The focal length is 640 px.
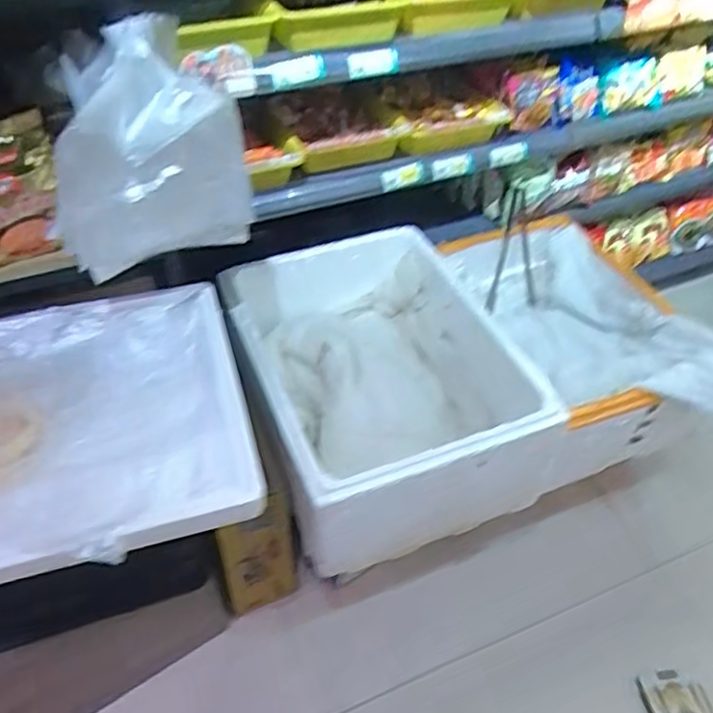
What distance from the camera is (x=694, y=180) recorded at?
170.5 centimetres

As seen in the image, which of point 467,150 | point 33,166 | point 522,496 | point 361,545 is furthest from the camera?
point 467,150

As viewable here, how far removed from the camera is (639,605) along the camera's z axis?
4.258 ft

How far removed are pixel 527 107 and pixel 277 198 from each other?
53.9cm

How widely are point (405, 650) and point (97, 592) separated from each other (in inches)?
23.57

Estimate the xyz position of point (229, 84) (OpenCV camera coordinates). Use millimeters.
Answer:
(-198, -425, 1004)

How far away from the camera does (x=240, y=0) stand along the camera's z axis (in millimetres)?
1144

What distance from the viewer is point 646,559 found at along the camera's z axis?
1.381 m

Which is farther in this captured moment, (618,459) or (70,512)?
(618,459)

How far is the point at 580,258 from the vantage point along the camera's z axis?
1370mm

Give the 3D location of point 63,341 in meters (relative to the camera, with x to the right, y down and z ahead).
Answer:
(-0.454, -0.023, 0.994)

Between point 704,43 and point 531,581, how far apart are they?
1194 mm

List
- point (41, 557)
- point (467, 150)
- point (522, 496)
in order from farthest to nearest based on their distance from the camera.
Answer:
point (467, 150) > point (522, 496) > point (41, 557)

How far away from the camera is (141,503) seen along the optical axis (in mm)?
824

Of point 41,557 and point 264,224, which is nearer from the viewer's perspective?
point 41,557

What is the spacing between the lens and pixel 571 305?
1.438 m

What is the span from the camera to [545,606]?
1293mm

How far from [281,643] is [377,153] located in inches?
37.72

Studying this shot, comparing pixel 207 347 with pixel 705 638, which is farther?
pixel 705 638

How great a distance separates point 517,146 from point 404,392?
1.879ft

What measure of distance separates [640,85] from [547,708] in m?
1.259

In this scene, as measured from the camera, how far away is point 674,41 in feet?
4.406

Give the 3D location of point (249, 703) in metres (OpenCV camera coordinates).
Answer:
(-0.197, 0.637, 1.182)
